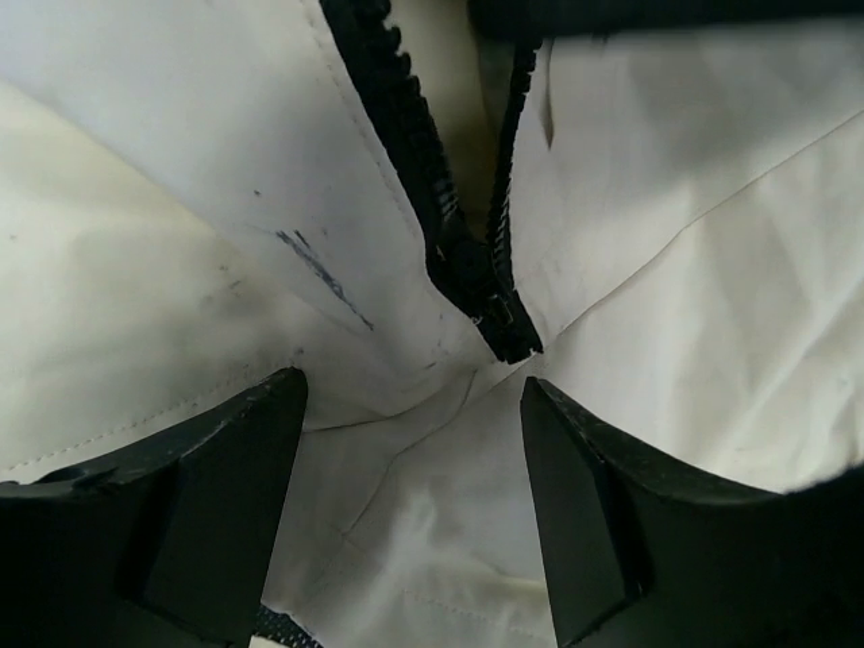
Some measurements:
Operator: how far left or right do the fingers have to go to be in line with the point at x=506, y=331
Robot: Right: 0.03 m.
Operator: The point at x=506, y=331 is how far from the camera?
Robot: ~0.15 m.
